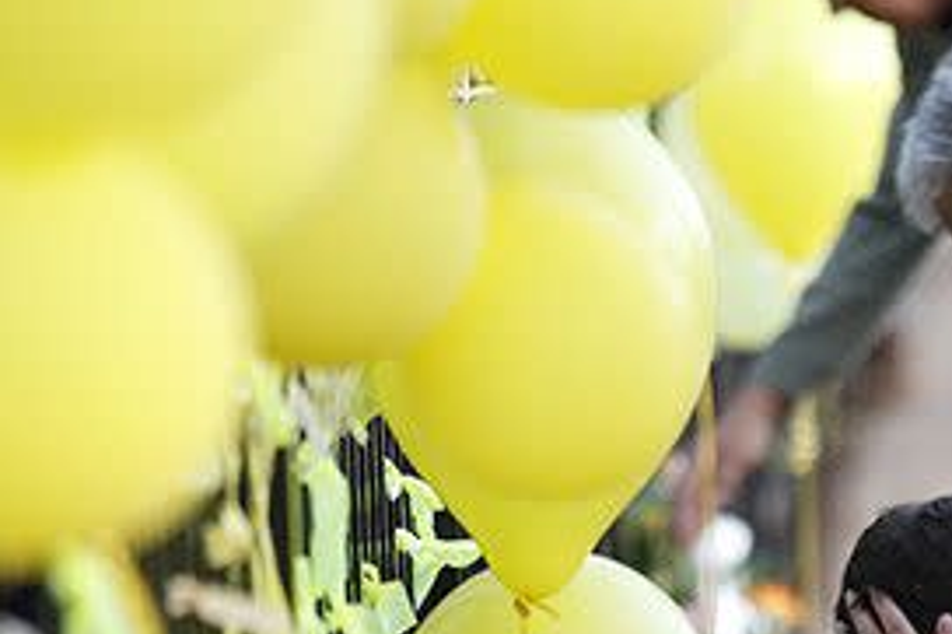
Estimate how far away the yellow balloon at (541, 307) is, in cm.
603.1
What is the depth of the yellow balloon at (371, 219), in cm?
506.6
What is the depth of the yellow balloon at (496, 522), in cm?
661.7
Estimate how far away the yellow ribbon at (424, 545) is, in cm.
735.5
